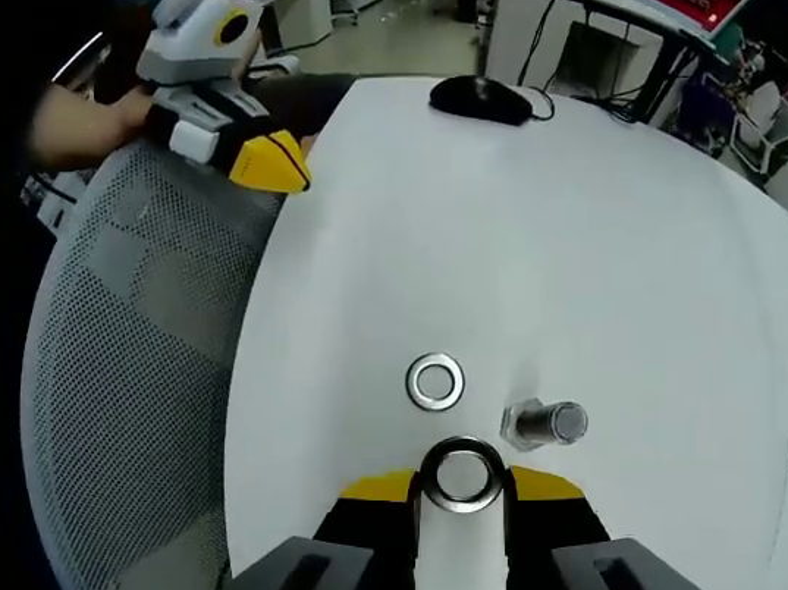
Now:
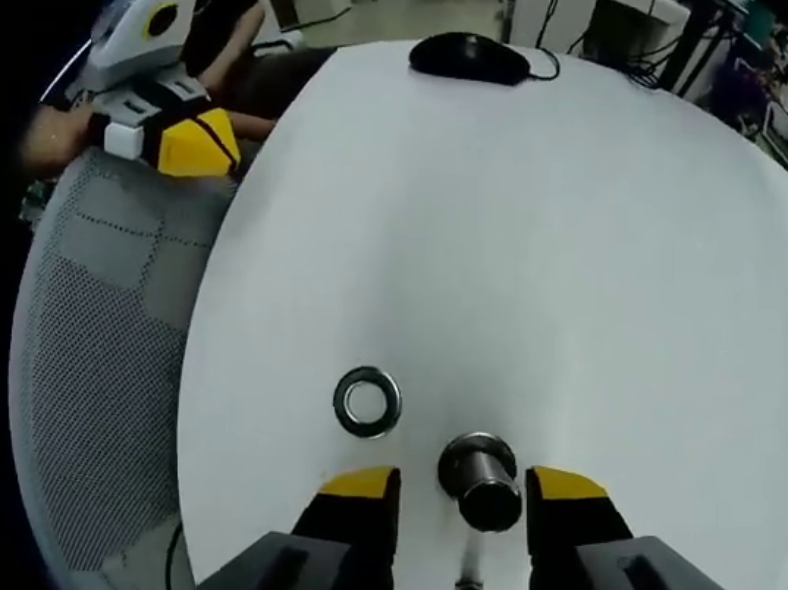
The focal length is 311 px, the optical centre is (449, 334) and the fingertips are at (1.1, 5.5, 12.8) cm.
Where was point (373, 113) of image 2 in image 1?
[405, 147]
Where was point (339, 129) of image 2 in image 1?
[377, 160]
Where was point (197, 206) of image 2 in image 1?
[243, 215]
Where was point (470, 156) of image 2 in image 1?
[492, 188]
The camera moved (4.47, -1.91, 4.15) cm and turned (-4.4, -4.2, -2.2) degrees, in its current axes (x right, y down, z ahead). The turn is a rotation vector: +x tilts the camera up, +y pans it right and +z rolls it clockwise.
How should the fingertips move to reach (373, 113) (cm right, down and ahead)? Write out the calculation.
Match in image 1: (405, 147)
Lens distortion: too large to triangulate
Depth ≈ 19.7 cm
Right of the camera ≈ -6.1 cm
Down from the camera ≈ -17.7 cm
Offset = (right, down, depth) - fingertips = (-6.1, -17.7, 19.7) - (1.1, 5.5, 12.8) = (-7.2, -23.2, 6.9) cm
Between the fingers? no
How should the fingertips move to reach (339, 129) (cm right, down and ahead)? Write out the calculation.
Match in image 1: (377, 160)
Lens distortion: too large to triangulate
Depth ≈ 19.4 cm
Right of the camera ≈ -8.6 cm
Down from the camera ≈ -16.1 cm
Offset = (right, down, depth) - fingertips = (-8.6, -16.1, 19.4) - (1.1, 5.5, 12.8) = (-9.7, -21.6, 6.6) cm
Between the fingers? no
